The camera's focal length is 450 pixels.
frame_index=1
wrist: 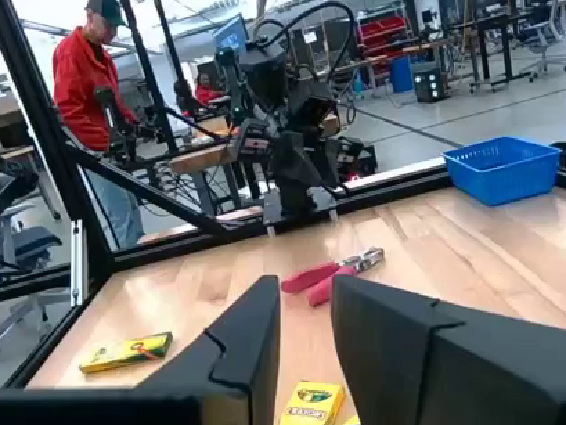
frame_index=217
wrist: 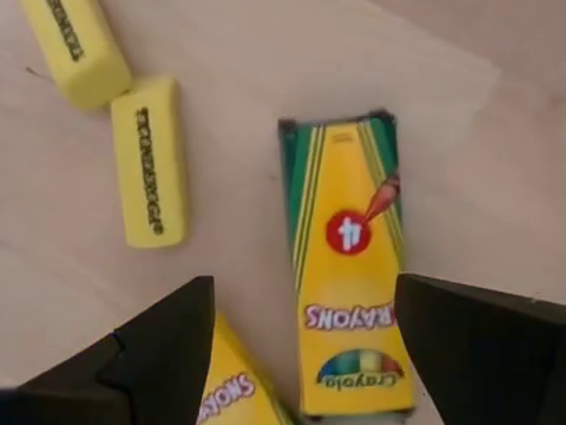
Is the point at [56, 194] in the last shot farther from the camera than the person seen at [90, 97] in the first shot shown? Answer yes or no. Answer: No.
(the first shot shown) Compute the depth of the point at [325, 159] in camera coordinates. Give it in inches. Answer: 23.3
